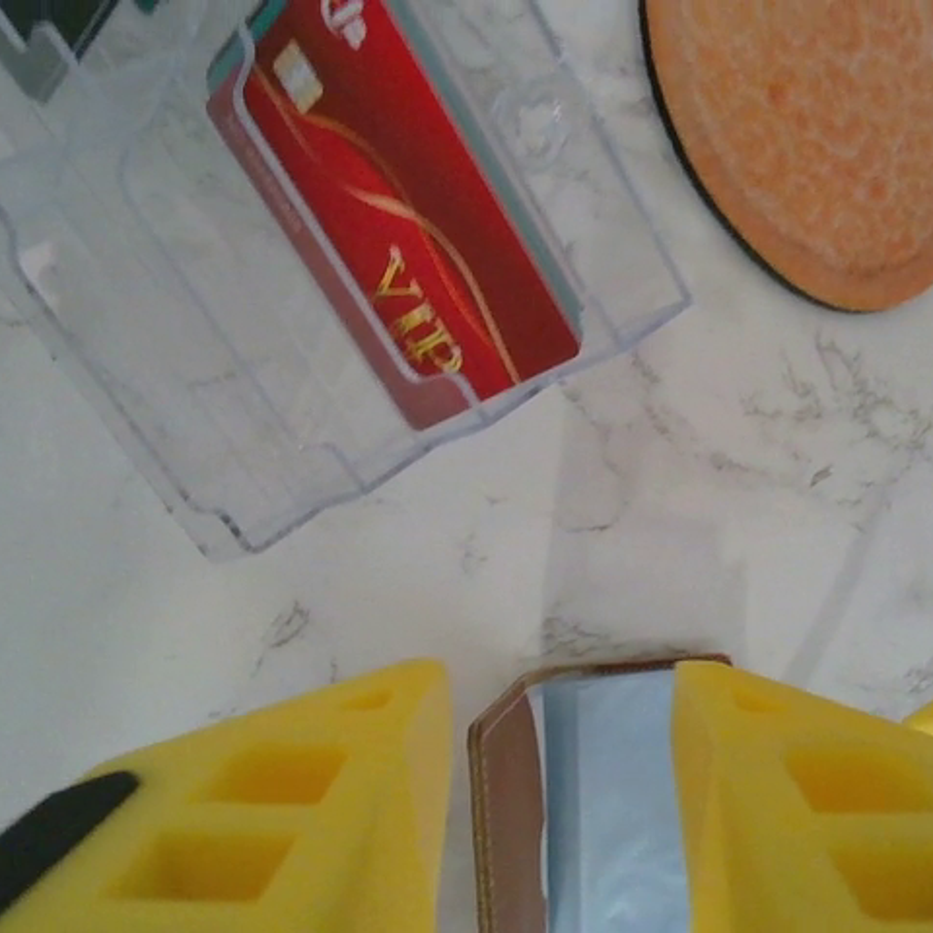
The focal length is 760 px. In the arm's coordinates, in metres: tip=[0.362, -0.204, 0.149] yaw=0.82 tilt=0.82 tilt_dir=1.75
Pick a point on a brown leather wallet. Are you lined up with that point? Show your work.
Brown leather wallet: pixel (504, 747)
Where the gripper would land if lowered vertically: (294, 613)
Gap right in the picture ≈ 0.065 m
Gap up in the picture ≈ -0.043 m
Picture right, in the arm's axes = (cos(yaw), sin(yaw)) = (cos(0.82), sin(0.82)) = (0.682, 0.731)
Picture up, in the arm's axes = (-sin(yaw), cos(yaw)) = (-0.731, 0.682)
Move = gap right × picture right + gap up × picture up = 0.065 × (0.682, 0.731) + (-0.043) × (-0.731, 0.682) = (0.076, 0.018) m
New position = tip + move = (0.362, -0.204) + (0.076, 0.018) = (0.438, -0.186) m
Length of the move = √(0.076² + 0.018²) = 0.078 m
Lined up (within 0.02 m)? 0.078 ≥ 0.02, so no
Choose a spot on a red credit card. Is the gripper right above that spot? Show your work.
Red credit card: pixel (339, 98)
Where the gripper would land if lowered vertically: (294, 613)
Gap right in the picture ≈ -0.016 m (as if seen from straight overhead; perspective puts the point's pixel right of the landing spot)
Gap up in the picture ≈ 0.107 m
Picture right, in the arm's axes = (cos(yaw), sin(yaw)) = (cos(0.82), sin(0.82)) = (0.682, 0.731)
Picture up, in the arm's axes = (-sin(yaw), cos(yaw)) = (-0.731, 0.682)
Move = gap right × picture right + gap up × picture up = -0.016 × (0.682, 0.731) + 0.107 × (-0.731, 0.682) = (-0.089, 0.061) m
New position = tip + move = (0.362, -0.204) + (-0.089, 0.061) = (0.273, -0.143) m
Length of the move = √((-0.089)² + 0.061²) = 0.108 m
Lined up (within 0.02 m)? 0.108 ≥ 0.02, so no
